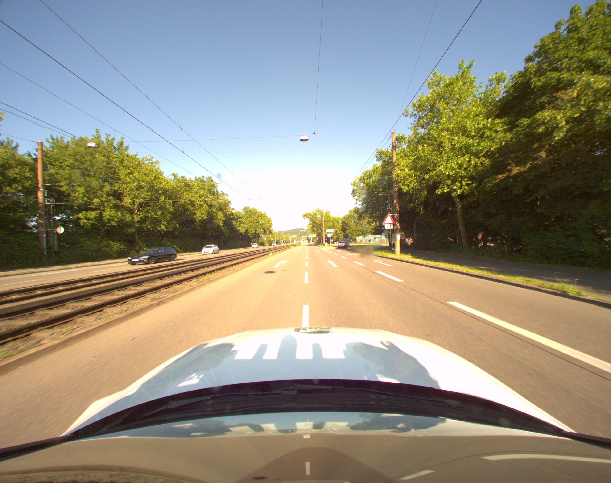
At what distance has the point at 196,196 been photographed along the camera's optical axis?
45372 mm

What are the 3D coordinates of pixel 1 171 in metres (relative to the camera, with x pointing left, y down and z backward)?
(26.03, -5.73, -19.31)

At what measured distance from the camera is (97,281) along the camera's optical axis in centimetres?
997

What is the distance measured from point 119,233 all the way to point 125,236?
4775 millimetres

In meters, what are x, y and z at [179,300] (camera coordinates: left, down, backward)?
(3.46, 1.58, -6.09)

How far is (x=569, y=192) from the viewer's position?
10.6 metres

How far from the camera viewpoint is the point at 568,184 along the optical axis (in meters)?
9.98

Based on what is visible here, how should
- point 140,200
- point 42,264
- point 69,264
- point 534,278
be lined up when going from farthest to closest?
point 140,200 > point 69,264 > point 42,264 > point 534,278

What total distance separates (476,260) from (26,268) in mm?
35684

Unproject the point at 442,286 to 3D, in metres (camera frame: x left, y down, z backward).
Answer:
(-4.32, 1.50, -7.45)

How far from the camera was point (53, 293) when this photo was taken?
22.9 ft

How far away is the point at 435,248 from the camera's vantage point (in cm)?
2482

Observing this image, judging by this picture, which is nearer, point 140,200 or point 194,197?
point 140,200

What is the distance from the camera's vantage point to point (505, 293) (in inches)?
253

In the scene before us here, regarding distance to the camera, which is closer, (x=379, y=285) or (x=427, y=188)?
(x=379, y=285)

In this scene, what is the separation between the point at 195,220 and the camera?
4730 cm

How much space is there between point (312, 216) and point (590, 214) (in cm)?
6978

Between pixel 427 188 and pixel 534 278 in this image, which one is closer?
pixel 534 278

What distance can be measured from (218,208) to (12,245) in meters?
38.4

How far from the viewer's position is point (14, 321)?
459 cm

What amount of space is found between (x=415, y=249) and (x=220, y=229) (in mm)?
51543

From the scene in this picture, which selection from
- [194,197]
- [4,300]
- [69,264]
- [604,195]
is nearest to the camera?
[4,300]

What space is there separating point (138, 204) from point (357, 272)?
35862mm
